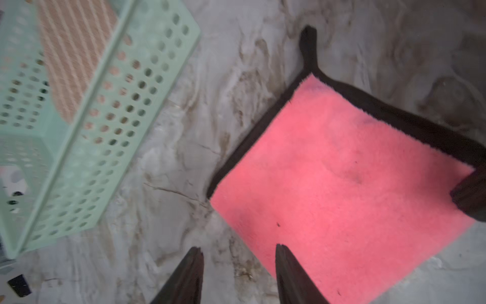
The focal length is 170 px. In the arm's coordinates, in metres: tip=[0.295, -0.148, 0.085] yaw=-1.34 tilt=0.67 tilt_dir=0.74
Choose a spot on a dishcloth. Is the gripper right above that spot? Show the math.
Dishcloth: at (341, 184)
Where the gripper would land: (268, 219)
Gap right in the image ≈ 0.062 m
Gap up in the image ≈ 0.033 m
Image right, in the arm's axes = (cos(yaw), sin(yaw)) = (cos(-1.34), sin(-1.34)) = (0.229, -0.973)
Image up, in the arm's axes = (-sin(yaw), cos(yaw)) = (0.973, 0.229)
Move = gap right · image right + gap up · image up = 0.062 · (0.229, -0.973) + 0.033 · (0.973, 0.229) = (0.046, -0.053) m
New position = tip + move = (0.295, -0.148) + (0.046, -0.053) = (0.341, -0.201) m
Distance to move = √(0.046² + (-0.053)²) = 0.070 m
Lined up (within 0.02 m)? 0.070 ≥ 0.02, so no
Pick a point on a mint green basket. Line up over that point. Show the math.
Mint green basket: at (110, 126)
Where the gripper would land: (268, 219)
Gap right in the image ≈ -0.155 m
Gap up in the image ≈ 0.087 m
Image right, in the arm's axes = (cos(yaw), sin(yaw)) = (cos(-1.34), sin(-1.34)) = (0.229, -0.973)
Image up, in the arm's axes = (-sin(yaw), cos(yaw)) = (0.973, 0.229)
Move = gap right · image right + gap up · image up = -0.155 · (0.229, -0.973) + 0.087 · (0.973, 0.229) = (0.049, 0.171) m
New position = tip + move = (0.295, -0.148) + (0.049, 0.171) = (0.344, 0.023) m
Distance to move = √(0.049² + 0.171²) = 0.178 m
Lined up before moving (within 0.02 m)? 0.178 ≥ 0.02, so no
